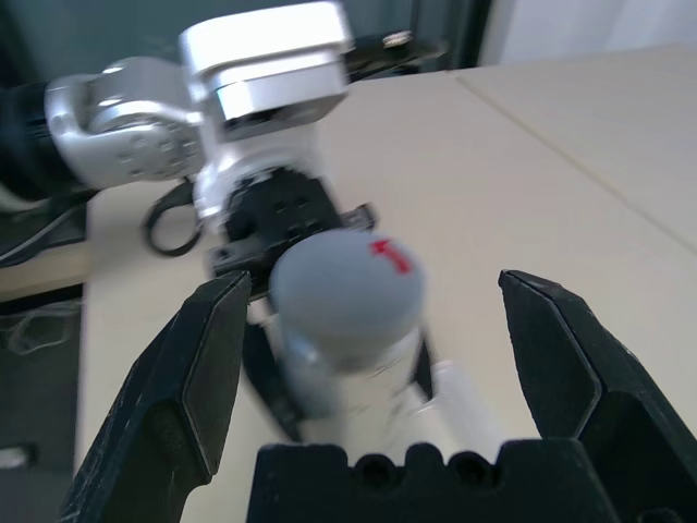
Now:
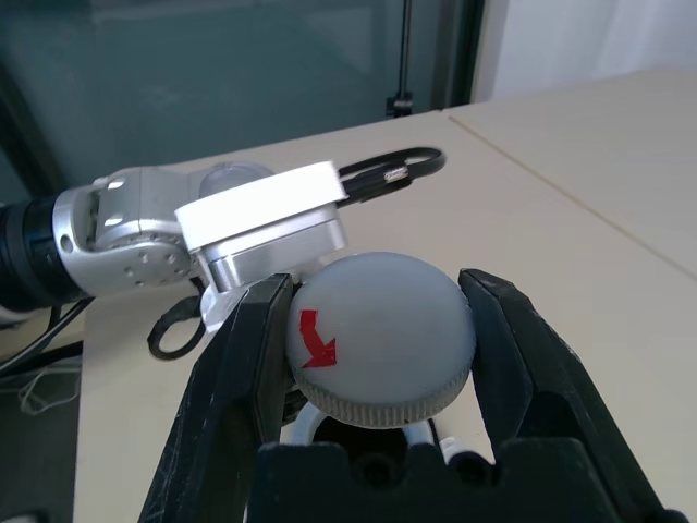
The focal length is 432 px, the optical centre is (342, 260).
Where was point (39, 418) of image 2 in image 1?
[29, 357]
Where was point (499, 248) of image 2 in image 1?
[495, 205]
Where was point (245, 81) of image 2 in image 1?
hidden
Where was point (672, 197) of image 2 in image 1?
[670, 168]
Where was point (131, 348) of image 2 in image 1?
[125, 274]
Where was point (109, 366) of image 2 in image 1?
[103, 289]
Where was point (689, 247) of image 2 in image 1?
[682, 216]
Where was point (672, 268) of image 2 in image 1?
[663, 234]
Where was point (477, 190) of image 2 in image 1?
[478, 148]
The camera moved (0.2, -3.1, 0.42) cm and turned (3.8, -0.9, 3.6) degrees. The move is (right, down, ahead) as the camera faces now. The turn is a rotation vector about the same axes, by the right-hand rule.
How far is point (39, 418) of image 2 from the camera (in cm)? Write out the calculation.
In image 1: (29, 357)
Lens distortion: small
Without the rotation = (29, 357) rotated by (-3.8, 0.9, -3.6) degrees = (41, 406)
Disparity in y = 406 − 418 = -12 px
Pixels from centre = 406 − 260 = 146 px
Depth = (focal length × move down − pixels from centre × move ahead) ÷ disparity = (432 × (-3.1) − 146 × 0.42) ÷ (-12) = (-1339.2 − 61.32) ÷ (-12) = -1400.52 ÷ (-12) = 116.7 cm
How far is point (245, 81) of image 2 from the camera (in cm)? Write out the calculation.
In image 1: hidden, so can't triangulate
Depth ≈ 135.6 cm
